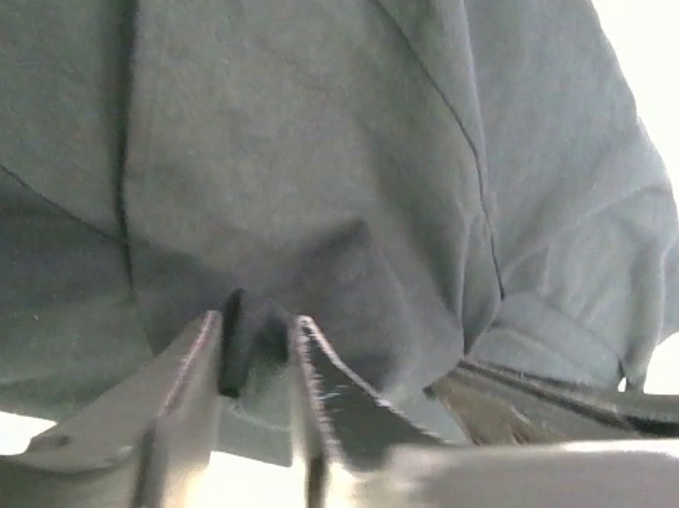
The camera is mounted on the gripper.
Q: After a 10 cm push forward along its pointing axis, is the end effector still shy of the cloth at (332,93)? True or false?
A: False
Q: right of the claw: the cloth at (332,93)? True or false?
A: True
